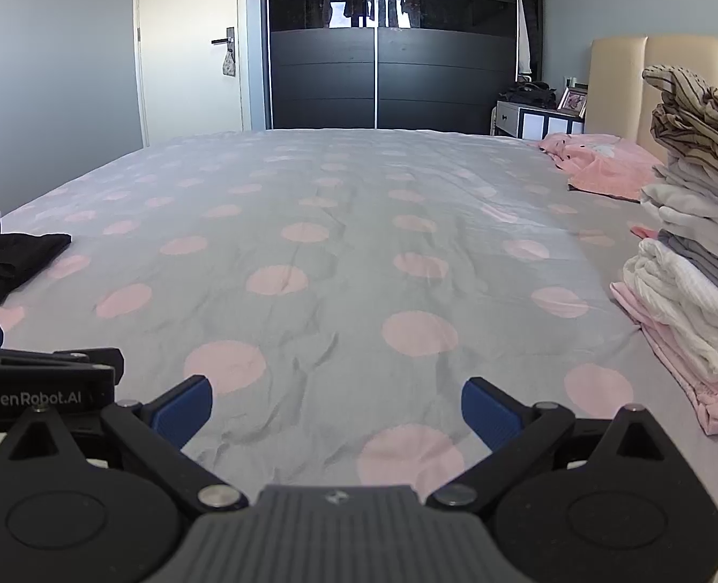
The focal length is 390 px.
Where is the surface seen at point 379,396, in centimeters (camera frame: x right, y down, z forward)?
(1.6, 8.1, 30.6)

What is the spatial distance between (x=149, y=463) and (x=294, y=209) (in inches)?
25.47

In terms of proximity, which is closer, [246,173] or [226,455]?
[226,455]

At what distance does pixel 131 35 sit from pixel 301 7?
1.208 meters

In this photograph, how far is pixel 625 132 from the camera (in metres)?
1.179

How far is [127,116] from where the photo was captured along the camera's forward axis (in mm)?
2225

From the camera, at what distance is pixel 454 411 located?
0.960 ft

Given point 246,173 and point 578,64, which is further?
point 578,64

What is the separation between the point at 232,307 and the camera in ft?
1.331

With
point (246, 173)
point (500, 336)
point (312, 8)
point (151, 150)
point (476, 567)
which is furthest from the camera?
point (312, 8)

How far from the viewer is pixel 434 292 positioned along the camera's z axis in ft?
1.455

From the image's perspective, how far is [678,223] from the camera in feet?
1.020

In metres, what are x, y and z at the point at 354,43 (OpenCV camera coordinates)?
(-0.008, -1.525, 2.153)

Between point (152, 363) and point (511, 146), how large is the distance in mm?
1403

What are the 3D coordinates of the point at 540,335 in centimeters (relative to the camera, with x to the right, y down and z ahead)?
(18.3, 4.4, 37.6)

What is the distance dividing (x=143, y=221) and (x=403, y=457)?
1.977 feet

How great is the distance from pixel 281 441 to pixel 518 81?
2.520 m

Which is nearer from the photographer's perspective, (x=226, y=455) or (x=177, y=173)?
(x=226, y=455)

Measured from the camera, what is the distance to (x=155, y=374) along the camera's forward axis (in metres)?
0.312

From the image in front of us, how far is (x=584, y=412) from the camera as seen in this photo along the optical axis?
28.3 centimetres

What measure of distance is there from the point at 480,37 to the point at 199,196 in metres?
2.170

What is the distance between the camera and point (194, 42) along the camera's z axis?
2126 millimetres

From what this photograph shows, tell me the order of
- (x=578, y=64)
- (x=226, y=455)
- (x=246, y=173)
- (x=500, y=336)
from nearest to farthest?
(x=226, y=455)
(x=500, y=336)
(x=246, y=173)
(x=578, y=64)
